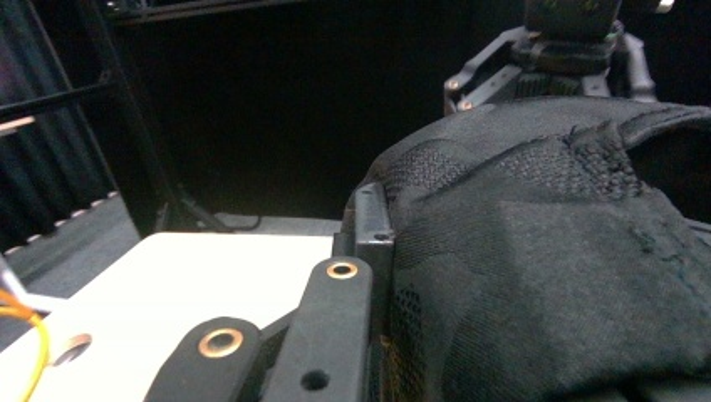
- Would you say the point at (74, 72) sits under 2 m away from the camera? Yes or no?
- yes
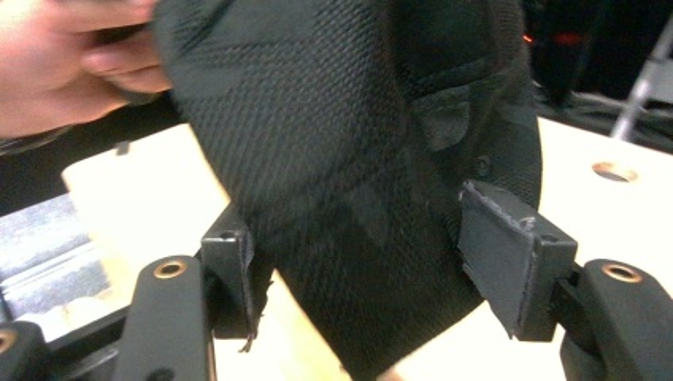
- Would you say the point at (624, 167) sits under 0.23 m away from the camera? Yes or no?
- no
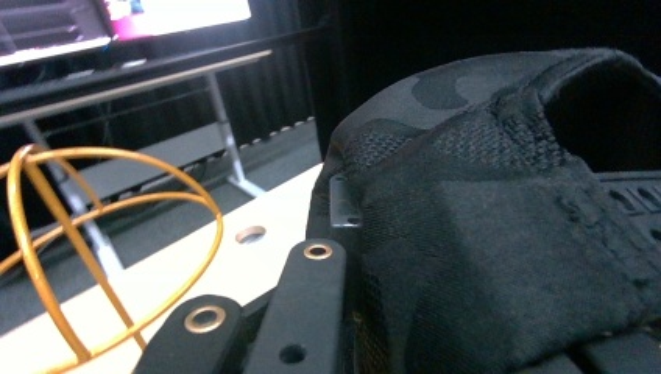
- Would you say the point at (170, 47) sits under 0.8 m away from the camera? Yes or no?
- no
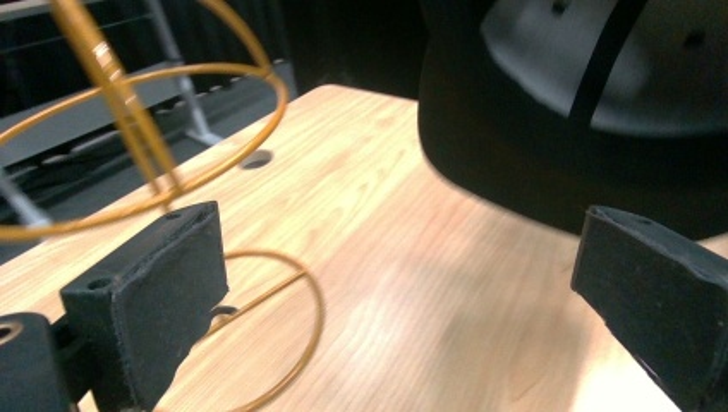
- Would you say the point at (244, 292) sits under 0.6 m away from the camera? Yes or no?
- yes
